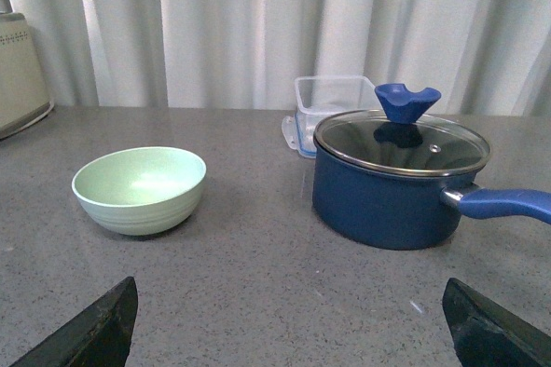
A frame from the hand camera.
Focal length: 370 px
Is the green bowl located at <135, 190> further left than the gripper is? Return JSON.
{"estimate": true}
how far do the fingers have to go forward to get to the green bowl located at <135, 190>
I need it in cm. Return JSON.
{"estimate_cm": 30.8}
